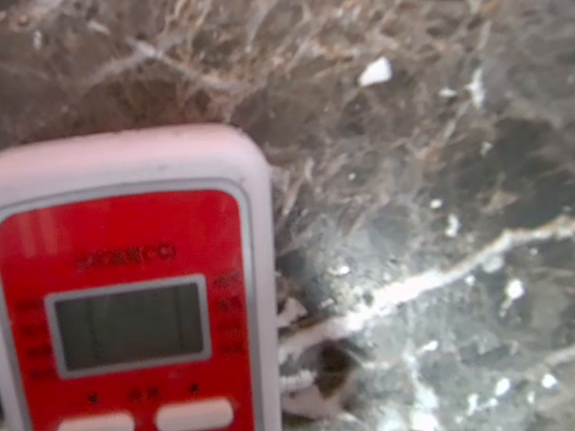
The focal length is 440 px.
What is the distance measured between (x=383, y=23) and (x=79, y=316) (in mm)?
79

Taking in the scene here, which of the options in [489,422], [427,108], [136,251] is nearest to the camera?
[136,251]

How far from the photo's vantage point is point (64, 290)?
73 mm

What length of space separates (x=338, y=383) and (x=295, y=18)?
7.8 cm

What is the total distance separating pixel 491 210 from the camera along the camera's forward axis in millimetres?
112

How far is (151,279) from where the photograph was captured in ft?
0.26

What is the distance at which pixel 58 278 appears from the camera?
0.07 metres

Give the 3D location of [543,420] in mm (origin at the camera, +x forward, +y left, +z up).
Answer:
(134, -62, -49)

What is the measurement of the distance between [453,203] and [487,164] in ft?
0.03

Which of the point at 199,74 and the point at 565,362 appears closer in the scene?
the point at 199,74

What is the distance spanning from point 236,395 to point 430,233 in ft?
0.18

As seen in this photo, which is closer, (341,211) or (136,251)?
(136,251)

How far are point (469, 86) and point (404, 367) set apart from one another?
61 millimetres

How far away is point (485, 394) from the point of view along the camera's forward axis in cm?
12.6

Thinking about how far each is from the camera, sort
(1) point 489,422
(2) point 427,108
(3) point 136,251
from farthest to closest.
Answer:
(1) point 489,422 > (2) point 427,108 > (3) point 136,251

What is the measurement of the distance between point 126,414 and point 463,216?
8.2cm

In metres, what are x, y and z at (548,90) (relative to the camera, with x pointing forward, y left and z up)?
(0.108, -0.052, 0.024)

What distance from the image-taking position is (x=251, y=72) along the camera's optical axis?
8.7 centimetres

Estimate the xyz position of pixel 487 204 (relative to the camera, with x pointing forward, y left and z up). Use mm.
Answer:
(111, -41, 2)

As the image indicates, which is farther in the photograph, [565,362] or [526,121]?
[565,362]

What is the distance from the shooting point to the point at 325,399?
113mm

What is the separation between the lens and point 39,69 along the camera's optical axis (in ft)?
0.24

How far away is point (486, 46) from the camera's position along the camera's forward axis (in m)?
0.10
